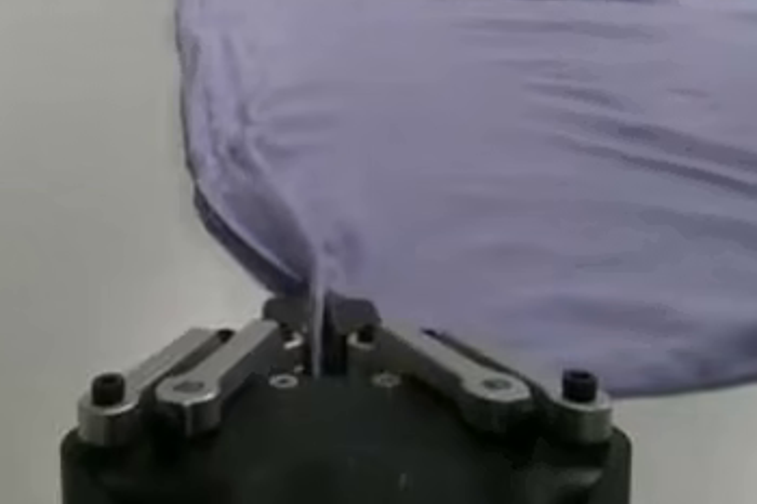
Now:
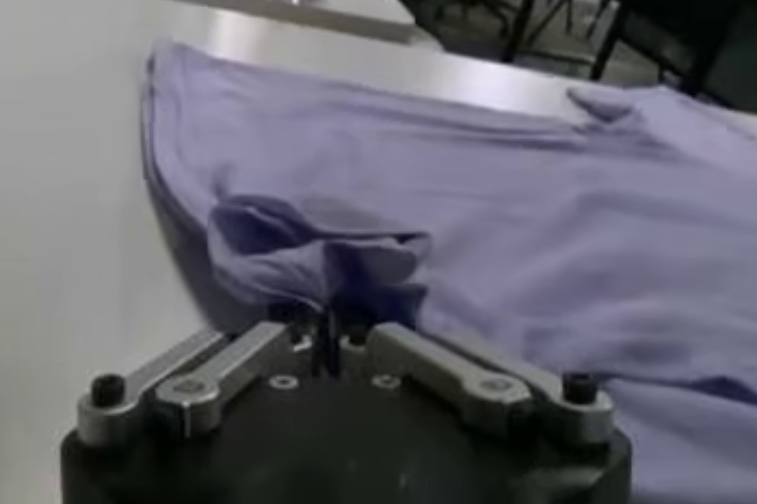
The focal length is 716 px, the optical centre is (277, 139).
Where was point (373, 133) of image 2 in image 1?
[407, 39]
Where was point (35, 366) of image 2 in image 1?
[109, 253]
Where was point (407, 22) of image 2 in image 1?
out of view
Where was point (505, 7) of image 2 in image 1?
out of view
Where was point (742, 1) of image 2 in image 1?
out of view
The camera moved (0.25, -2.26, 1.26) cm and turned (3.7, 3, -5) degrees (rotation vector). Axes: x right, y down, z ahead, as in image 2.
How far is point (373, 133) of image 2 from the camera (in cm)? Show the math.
In image 1: (407, 39)
Lens distortion: small
Without the rotation = (407, 39) rotated by (-3.7, -3, 5) degrees = (374, 96)
Disparity in y = 96 - 133 = -37 px
Pixels from centre = 96 - 139 = -43 px
Depth = (focal length × move down - pixels from centre × move ahead) / disparity = (716 × (-2.26) - (-43) × 1.26) / (-37) = (-1618.16 - (-54.18)) / (-37) = -1563.98 / (-37) = 42.3 cm
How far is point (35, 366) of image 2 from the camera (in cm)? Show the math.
In image 1: (109, 253)
Lens distortion: small
Without the rotation = (109, 253) rotated by (-3.7, -3, 5) degrees = (55, 286)
Disparity in y = 286 - 366 = -80 px
Pixels from centre = 286 - 139 = 147 px
Depth = (focal length × move down - pixels from centre × move ahead) / disparity = (716 × (-2.26) - 147 × 1.26) / (-80) = (-1618.16 - 185.22) / (-80) = -1803.38 / (-80) = 22.5 cm
